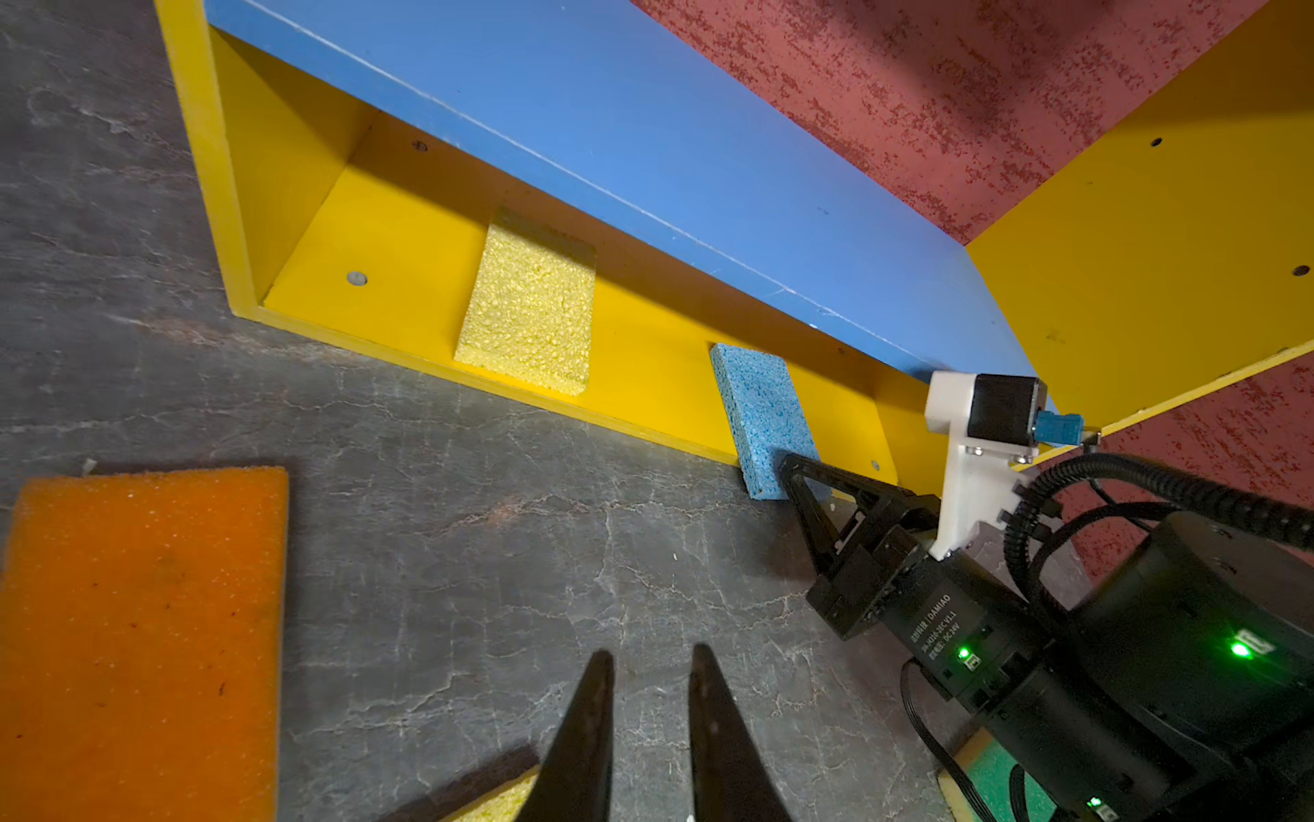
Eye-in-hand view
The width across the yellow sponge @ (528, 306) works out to 7.4 centimetres.
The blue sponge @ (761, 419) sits 35.3 centimetres from the camera.
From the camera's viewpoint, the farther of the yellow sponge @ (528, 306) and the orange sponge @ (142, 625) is the yellow sponge.
